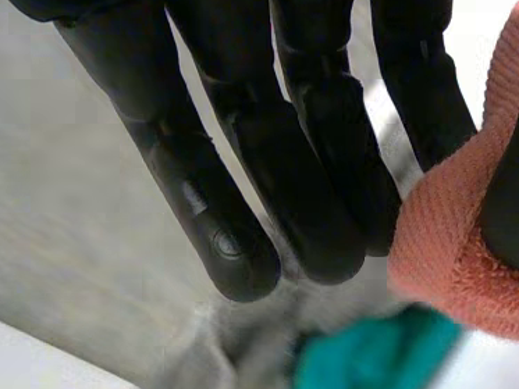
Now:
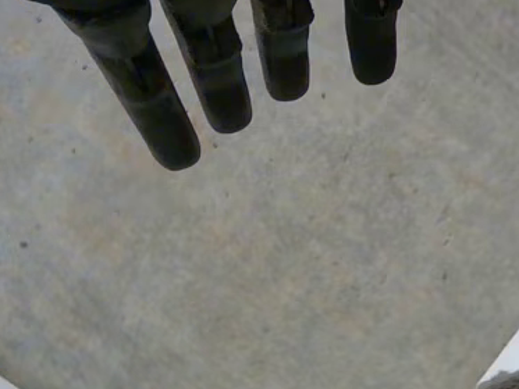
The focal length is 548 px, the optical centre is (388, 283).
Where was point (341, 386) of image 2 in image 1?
[155, 225]
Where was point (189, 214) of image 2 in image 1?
out of view
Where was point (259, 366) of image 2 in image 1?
[75, 207]
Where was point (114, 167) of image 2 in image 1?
out of view
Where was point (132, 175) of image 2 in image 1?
out of view
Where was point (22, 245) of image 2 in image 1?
out of view
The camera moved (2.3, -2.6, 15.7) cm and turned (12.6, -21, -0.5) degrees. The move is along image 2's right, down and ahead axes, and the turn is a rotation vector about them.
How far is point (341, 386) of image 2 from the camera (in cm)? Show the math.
Match in image 1: (155, 225)
Lens distortion: small
With the camera's turn undone = (155, 225) rotated by (-12.6, 21, 0.5) degrees = (369, 346)
Parallax in y = 346 - 386 = -40 px
Pixels from centre = 346 - 283 = 63 px
Depth = (focal length * move down - pixels from centre * move ahead) / parallax = (548 * (-2.6) - 63 * 15.7) / (-40) = (-1424.8 - 989.1) / (-40) = -2413.9 / (-40) = 60.3 cm
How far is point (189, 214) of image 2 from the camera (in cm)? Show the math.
Match in image 1: out of view, so can't triangulate
Depth ~ 56.4 cm
